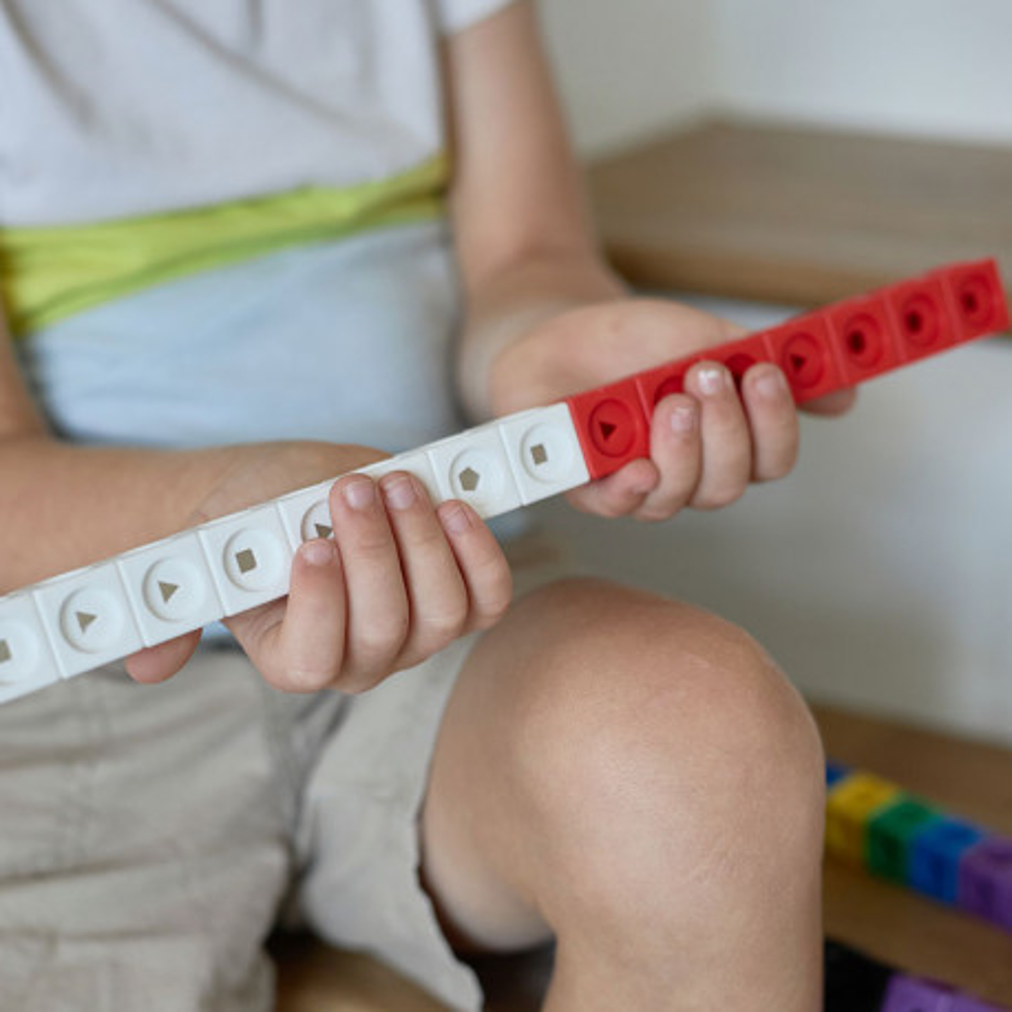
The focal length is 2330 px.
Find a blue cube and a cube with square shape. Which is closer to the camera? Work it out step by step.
Blue cube: at (942, 858), depth ≈ 62.1 cm
Cube with square shape: at (248, 557), depth ≈ 45.3 cm
Compare the depths: 45.3 < 62.1
Answer: cube with square shape
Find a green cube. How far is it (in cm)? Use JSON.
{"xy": [895, 836], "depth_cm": 62.7}
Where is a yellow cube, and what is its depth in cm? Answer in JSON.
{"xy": [856, 814], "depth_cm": 63.8}
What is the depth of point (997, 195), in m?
0.788
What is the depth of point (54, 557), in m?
0.526
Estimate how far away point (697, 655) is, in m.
0.499
